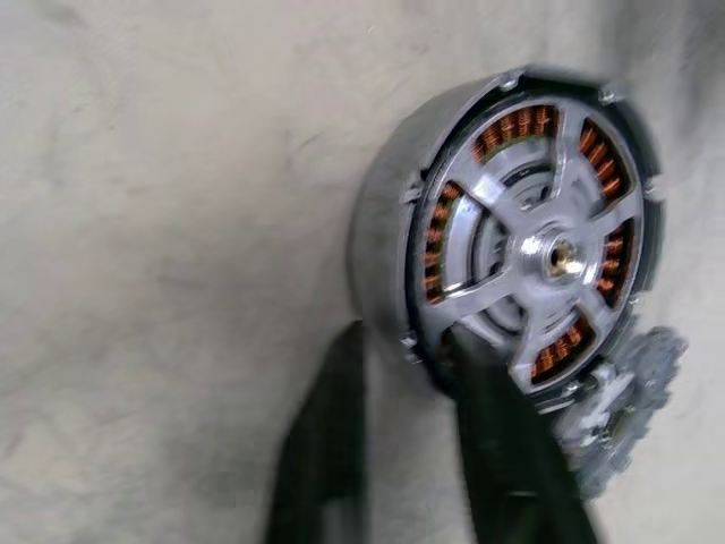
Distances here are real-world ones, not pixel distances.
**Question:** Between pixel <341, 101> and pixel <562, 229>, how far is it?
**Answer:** 64 millimetres

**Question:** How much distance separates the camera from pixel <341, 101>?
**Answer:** 105 millimetres

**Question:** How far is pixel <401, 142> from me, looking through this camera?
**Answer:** 104 millimetres

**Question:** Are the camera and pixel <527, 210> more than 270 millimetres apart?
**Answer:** No

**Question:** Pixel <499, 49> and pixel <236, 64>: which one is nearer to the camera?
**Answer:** Pixel <236, 64>

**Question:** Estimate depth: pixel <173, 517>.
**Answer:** 100 millimetres

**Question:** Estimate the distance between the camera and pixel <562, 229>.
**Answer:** 113 millimetres

